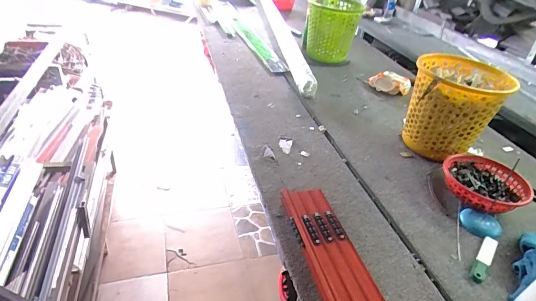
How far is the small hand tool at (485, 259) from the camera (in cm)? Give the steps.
Edges: (492, 238), (475, 281)
Actual size across the view ≈ 9.6 cm
Size in the image = sqrt((492 - 475)^2 + (281 - 238)^2) = 46 px
Focal length ≈ 340 px
Distance = focal length * actual size / size in the image = 340 * 9.6 / 46 = 71.0 cm
